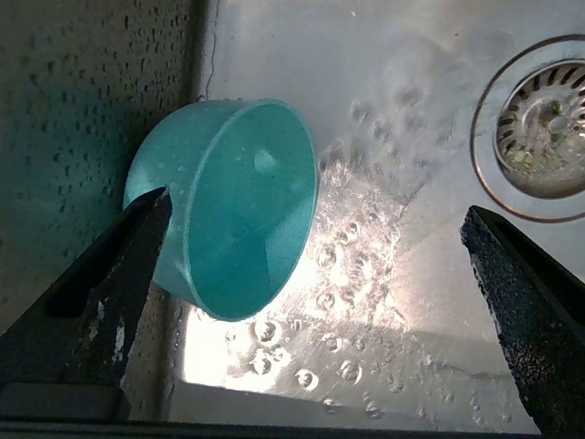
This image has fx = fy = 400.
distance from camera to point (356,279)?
approximately 276 mm

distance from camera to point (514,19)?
approximately 247 mm

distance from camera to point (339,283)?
approximately 276 mm

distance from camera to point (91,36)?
approximately 142 mm

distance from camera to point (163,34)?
approximately 199 mm

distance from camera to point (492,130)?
approximately 264 mm

